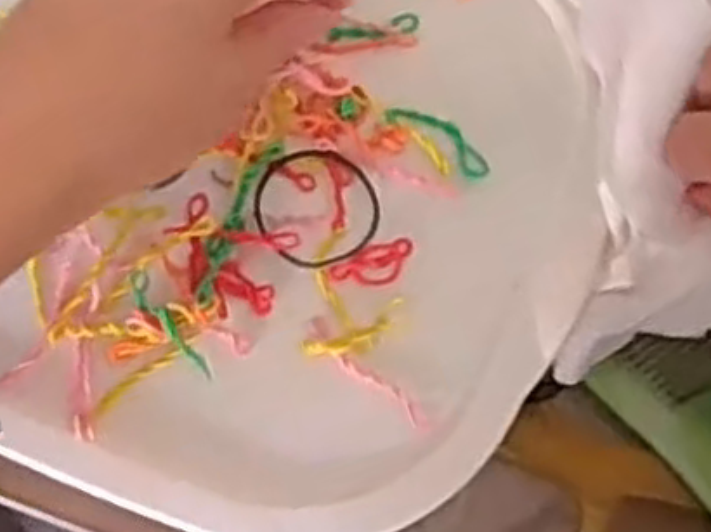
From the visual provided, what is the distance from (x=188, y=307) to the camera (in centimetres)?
36.5

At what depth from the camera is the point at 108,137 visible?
292 mm

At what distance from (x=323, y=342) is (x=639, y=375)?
106 mm

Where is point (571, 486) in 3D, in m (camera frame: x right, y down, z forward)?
(0.068, 0.069, 0.382)

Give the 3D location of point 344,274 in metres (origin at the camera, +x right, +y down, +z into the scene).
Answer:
(-0.004, 0.003, 0.382)

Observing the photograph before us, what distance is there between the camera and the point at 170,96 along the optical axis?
30.5 cm

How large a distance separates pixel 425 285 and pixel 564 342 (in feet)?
0.154

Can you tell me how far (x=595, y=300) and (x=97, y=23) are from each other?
183mm

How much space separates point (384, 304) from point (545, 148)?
7.8 centimetres

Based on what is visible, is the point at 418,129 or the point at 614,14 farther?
the point at 418,129

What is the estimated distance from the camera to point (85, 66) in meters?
0.285

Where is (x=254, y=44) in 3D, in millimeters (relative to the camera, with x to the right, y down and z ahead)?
(-30, -65, 337)

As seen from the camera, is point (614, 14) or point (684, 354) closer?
point (614, 14)

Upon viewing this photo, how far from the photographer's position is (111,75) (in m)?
0.290

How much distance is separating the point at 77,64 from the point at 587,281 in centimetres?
18.0

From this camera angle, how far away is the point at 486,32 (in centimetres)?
41.0

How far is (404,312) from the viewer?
37.5 centimetres

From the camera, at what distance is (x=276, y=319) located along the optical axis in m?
0.376

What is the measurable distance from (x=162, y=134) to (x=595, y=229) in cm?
15.2

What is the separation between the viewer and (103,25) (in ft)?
0.942
